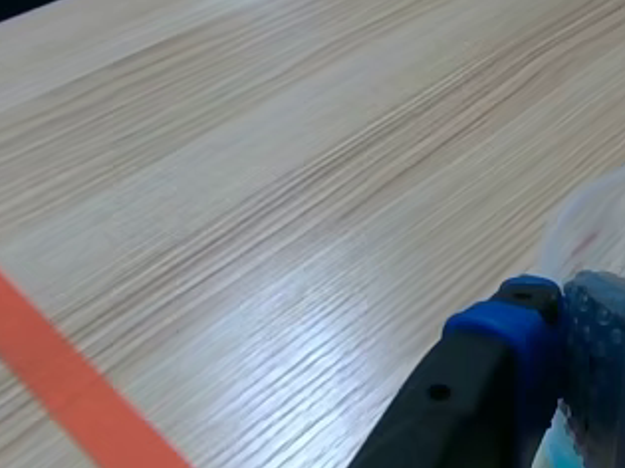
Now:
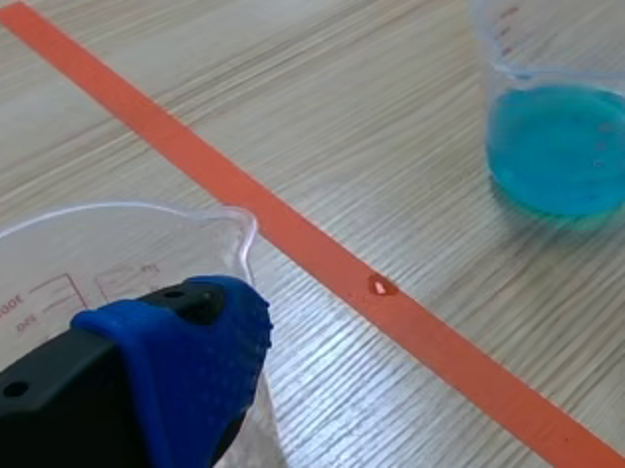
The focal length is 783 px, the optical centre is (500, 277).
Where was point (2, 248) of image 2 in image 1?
out of view
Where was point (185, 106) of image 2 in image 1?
[103, 336]
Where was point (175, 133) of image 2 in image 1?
[85, 388]
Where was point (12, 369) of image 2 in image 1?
on the gripper
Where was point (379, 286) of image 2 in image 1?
out of view
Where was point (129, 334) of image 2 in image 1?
on the gripper
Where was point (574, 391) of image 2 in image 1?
out of view
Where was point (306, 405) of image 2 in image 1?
out of view
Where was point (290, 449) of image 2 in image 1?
out of view
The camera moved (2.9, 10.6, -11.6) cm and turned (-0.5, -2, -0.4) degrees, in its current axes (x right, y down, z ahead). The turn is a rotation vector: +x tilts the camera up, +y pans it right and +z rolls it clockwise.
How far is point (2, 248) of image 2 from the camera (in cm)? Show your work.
In image 1: out of view, so can't triangulate
Depth: about 22.2 cm
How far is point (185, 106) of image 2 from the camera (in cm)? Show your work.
In image 1: (103, 336)
Lens distortion: small
With the camera's turn undone = (103, 336) rotated by (0.5, 2, 0.4) degrees = (137, 326)
Shift in y = 326 - 106 = 220 px
Pixels from centre = 326 - 277 = 49 px
Depth = (focal length * move down - pixels from centre * move ahead) / shift = (783 * 10.6 - 49 * (-11.6)) / 220 = (8299.8 - (-568.4)) / 220 = 8868.2 / 220 = 40.3 cm
